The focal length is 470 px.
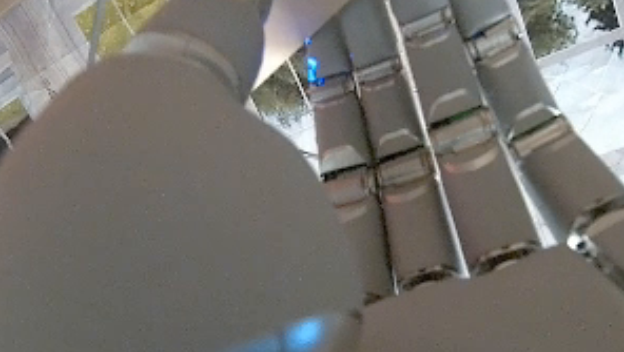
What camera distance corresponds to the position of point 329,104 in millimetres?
137

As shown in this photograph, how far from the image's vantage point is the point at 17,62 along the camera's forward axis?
0.747 m

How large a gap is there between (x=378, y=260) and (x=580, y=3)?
1.513 feet

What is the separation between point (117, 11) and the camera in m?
0.647

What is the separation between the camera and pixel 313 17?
0.133 metres

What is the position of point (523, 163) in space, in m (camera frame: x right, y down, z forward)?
(0.052, -0.003, 0.112)

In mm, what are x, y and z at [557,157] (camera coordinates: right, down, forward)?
(58, -4, 106)

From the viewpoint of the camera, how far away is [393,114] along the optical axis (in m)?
0.130

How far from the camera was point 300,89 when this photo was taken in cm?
60.2

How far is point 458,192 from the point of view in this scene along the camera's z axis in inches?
4.32

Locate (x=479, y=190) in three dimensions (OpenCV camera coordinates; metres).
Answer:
(0.040, 0.003, 0.108)

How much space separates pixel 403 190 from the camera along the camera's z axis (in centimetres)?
12.2

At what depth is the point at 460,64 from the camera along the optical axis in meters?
0.118
